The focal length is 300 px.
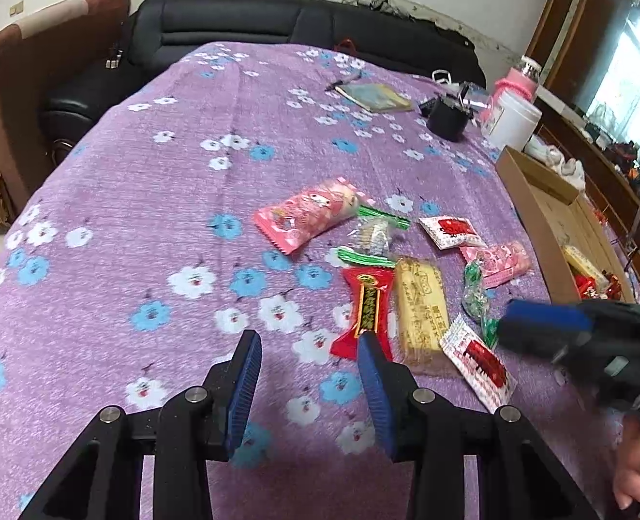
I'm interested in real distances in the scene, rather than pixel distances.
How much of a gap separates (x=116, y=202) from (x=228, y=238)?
9.5cm

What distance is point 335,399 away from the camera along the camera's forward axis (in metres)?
0.145

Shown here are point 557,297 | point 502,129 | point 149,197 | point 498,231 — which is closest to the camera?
point 149,197

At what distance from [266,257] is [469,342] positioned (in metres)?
0.146

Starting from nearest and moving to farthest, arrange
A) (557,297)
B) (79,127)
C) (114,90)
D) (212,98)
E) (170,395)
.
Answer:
(170,395), (557,297), (212,98), (79,127), (114,90)

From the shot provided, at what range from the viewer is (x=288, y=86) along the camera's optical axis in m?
0.378

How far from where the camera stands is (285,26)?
103.5 cm

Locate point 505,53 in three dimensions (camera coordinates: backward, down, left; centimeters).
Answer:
(-125.0, -128.6, -118.2)

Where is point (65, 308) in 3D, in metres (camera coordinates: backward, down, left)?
(-0.126, 0.029, 0.151)

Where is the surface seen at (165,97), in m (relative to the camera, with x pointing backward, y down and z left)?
(-0.281, -0.194, 0.182)

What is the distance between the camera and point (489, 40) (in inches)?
47.47

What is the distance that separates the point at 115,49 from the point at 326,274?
1590mm

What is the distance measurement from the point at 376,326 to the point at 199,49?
1.929 ft

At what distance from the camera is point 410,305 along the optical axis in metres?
0.181

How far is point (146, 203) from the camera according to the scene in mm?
191

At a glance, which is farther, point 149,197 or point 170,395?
point 149,197

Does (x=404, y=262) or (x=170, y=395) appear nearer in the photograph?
(x=170, y=395)

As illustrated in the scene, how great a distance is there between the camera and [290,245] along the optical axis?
0.187 meters

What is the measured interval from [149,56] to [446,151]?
54.62 inches

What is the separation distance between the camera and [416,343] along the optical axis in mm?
165

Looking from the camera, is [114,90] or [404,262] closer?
[404,262]

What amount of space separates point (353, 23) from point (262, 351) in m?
1.478

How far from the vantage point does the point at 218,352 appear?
0.144 m
